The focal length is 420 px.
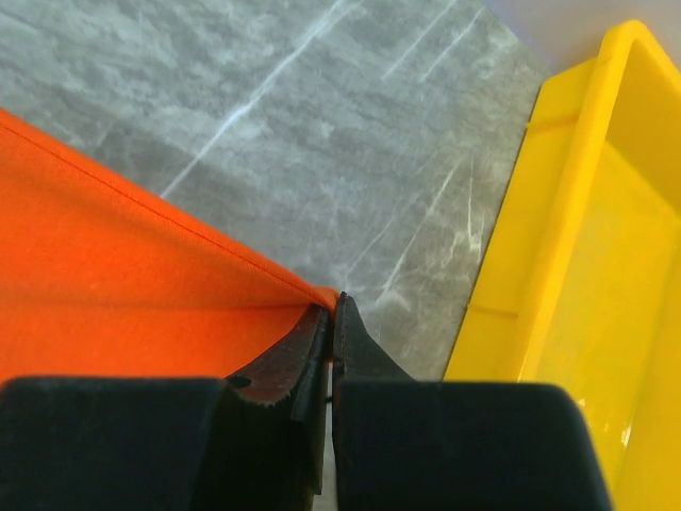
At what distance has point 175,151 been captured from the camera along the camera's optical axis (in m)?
0.18

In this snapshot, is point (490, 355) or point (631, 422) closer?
point (490, 355)

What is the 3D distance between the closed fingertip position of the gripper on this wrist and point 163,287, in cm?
8.2

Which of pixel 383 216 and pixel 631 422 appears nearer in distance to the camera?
pixel 383 216

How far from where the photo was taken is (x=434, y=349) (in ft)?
0.83

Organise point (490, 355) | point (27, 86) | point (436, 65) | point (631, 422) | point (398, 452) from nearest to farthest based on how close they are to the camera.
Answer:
1. point (398, 452)
2. point (27, 86)
3. point (490, 355)
4. point (436, 65)
5. point (631, 422)

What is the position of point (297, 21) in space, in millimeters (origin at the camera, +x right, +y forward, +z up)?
(-26, 206, 114)

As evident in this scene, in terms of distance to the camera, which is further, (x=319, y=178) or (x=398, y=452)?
(x=319, y=178)

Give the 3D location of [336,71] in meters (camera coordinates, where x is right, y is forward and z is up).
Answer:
(-0.006, 0.217, 0.094)

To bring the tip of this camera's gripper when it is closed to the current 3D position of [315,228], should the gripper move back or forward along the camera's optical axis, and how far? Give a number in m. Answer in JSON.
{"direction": "forward", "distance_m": 0.064}

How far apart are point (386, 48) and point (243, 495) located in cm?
23.6

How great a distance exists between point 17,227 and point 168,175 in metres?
0.06

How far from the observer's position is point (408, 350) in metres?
0.24

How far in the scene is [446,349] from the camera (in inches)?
10.14

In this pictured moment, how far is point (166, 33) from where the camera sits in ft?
0.58

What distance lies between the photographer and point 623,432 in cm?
34.8

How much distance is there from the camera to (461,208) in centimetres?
26.1

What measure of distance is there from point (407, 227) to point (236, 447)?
0.684 ft

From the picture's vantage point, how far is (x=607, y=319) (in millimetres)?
334

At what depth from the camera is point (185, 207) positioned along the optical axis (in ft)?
0.60

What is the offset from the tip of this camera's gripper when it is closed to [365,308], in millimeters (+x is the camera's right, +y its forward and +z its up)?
(14, 80, -12)

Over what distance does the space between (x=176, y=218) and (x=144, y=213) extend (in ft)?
0.04

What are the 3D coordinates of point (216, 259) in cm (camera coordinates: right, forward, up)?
(-5.9, 18.7, -0.3)

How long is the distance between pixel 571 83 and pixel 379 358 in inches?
9.95

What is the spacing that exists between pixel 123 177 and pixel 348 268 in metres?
0.11

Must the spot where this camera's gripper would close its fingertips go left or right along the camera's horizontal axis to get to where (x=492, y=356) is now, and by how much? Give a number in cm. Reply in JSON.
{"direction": "right", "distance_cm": 8.2}

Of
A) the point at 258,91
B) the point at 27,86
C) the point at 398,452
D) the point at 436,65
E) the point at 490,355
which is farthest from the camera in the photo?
the point at 436,65
